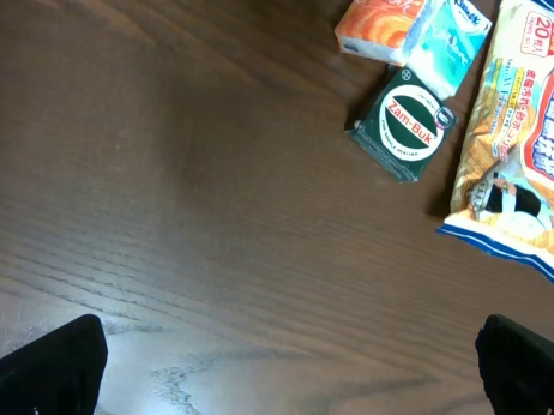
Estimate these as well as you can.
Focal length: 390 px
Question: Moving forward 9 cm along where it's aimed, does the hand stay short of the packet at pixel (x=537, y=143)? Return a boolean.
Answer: true

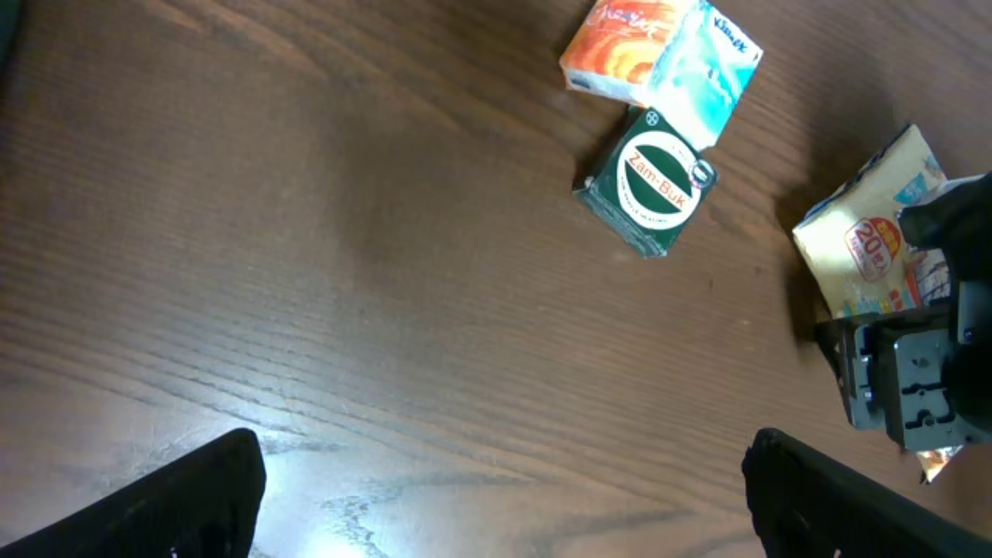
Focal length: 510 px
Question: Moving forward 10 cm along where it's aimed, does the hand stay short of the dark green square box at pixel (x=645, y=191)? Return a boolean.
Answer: true

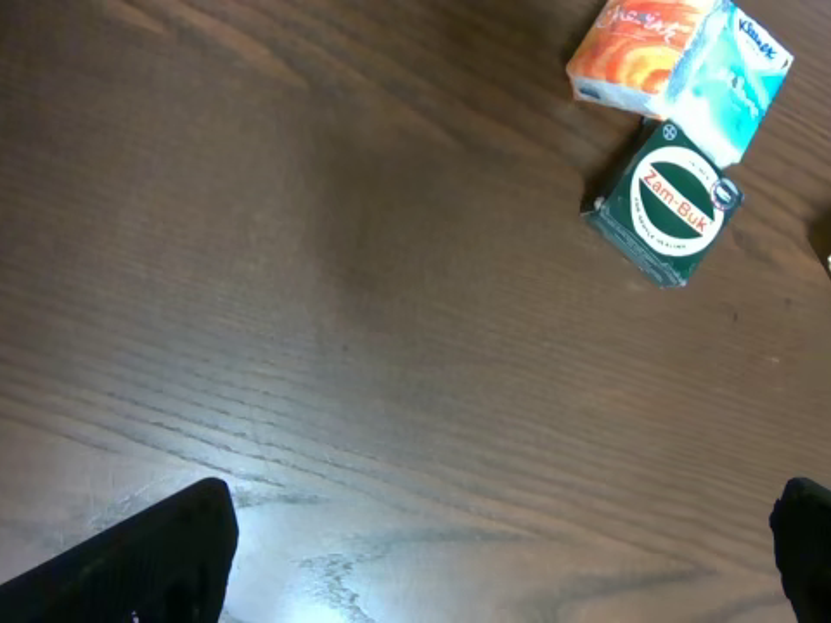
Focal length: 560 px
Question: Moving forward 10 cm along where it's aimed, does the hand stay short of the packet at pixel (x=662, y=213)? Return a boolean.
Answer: true

